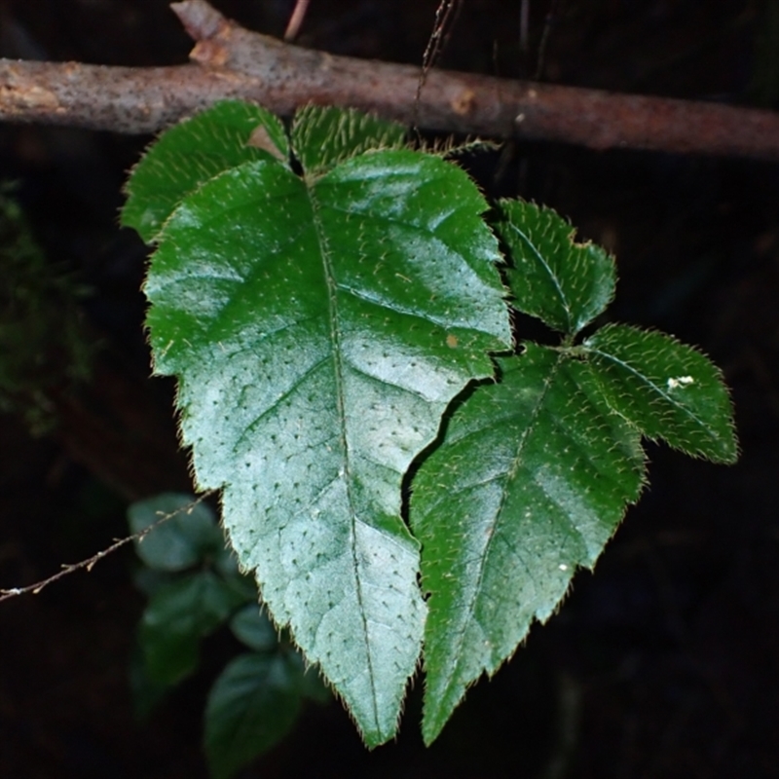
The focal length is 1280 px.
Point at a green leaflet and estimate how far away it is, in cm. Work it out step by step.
Position in the image: (329, 382)
Opposite edges: (310, 114), (368, 742)
Apparent size = √((368 − 310)² + (742 − 114)²) = 631 px
Physical size ≈ 6.4 cm
Distance from the camera = focal length × physical size ÷ apparent size = 1280 × 6.4 ÷ 631 = 13.0 cm
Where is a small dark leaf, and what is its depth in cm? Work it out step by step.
Position in the image: (183, 623)
Opposite edges: (149, 675), (215, 575)
Apparent size = √((215 − 149)² + (675 − 575)²) = 120 px
Physical size ≈ 2.0 cm
Distance from the camera = focal length × physical size ÷ apparent size = 1280 × 2.0 ÷ 120 = 21.3 cm
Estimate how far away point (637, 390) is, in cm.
14.3
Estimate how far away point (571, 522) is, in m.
0.133
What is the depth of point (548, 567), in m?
0.132
